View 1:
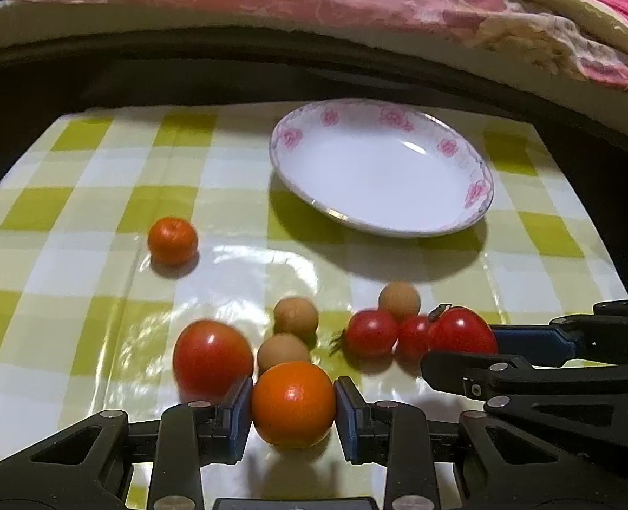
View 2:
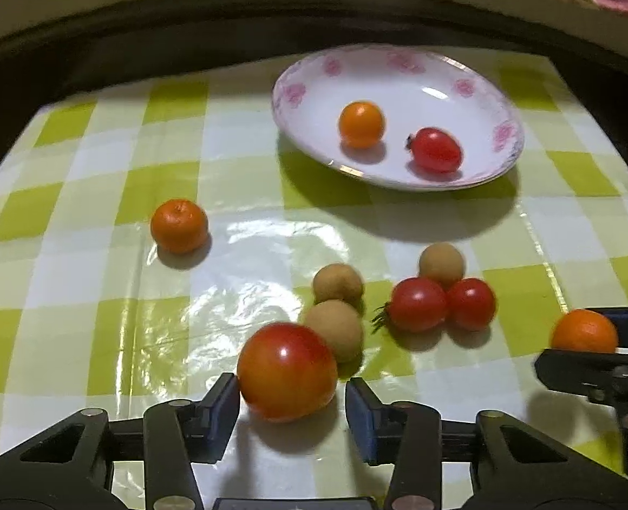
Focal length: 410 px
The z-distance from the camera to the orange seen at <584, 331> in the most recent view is 13 centimeters.
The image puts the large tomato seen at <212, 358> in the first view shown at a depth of 18 centimeters.
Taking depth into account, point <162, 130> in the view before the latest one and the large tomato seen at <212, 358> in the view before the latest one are 27 centimeters apart.
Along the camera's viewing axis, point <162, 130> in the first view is 36 centimeters out.
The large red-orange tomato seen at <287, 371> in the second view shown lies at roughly 13 centimeters from the camera.
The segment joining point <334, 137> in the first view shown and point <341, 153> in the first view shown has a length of 2 centimeters.
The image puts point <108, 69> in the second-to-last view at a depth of 36 centimeters.
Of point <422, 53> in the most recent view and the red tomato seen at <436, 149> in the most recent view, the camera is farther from point <422, 53> in the most recent view.
